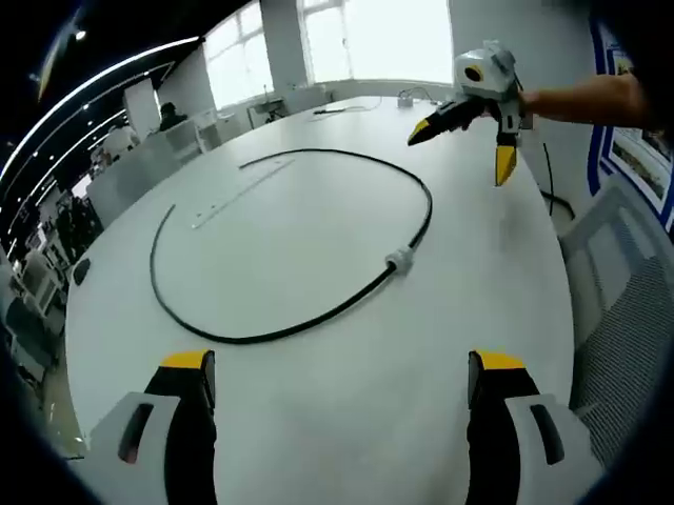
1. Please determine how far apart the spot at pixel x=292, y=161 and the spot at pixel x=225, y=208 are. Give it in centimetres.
20.8 centimetres
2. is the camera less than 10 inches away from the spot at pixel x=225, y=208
nope
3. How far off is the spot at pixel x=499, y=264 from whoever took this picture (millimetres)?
218 millimetres
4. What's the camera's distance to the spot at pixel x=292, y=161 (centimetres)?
49.5 centimetres
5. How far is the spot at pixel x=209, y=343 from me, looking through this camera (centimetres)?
18.7 centimetres
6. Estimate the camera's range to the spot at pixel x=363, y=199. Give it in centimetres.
33.7 centimetres
